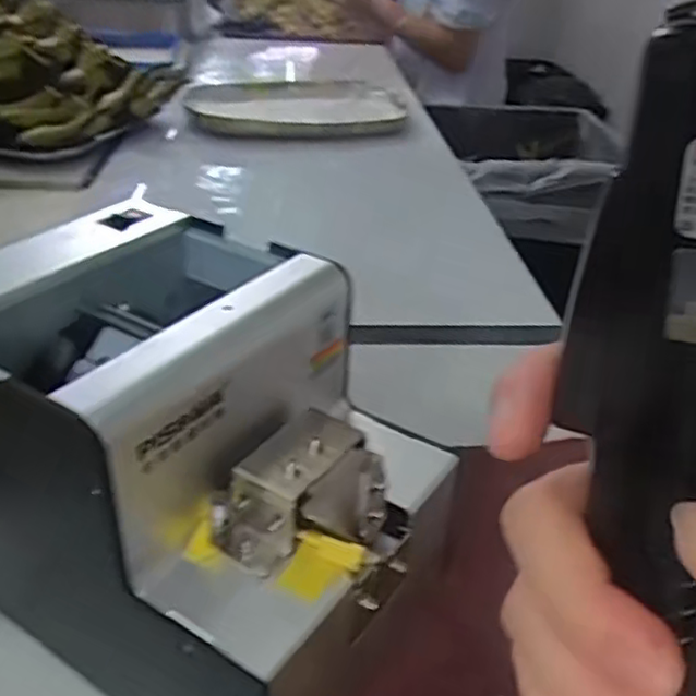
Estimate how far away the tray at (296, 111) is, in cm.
97.6
